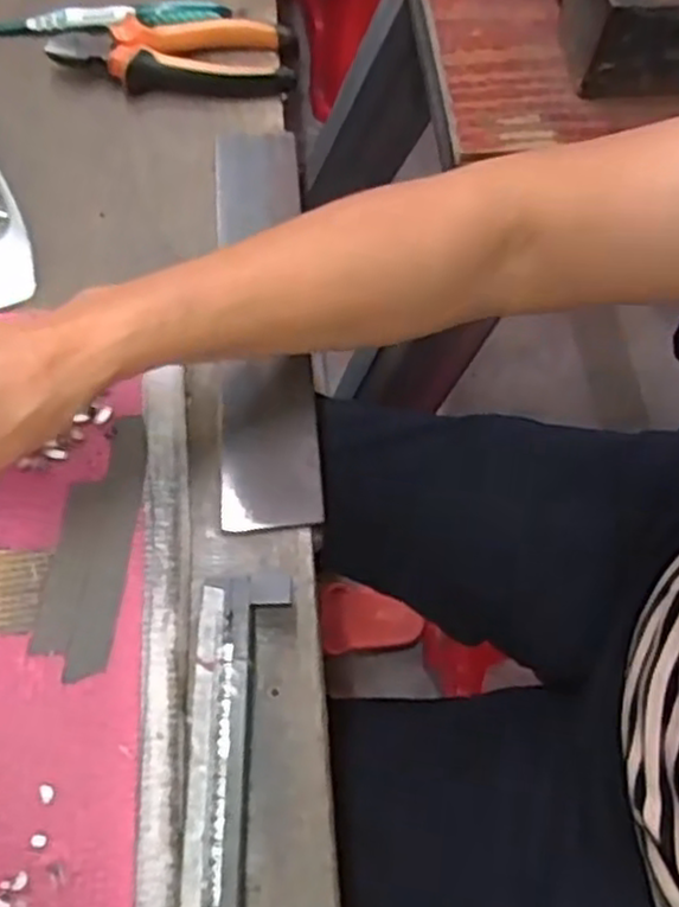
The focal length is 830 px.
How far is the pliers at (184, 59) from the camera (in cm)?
53.6
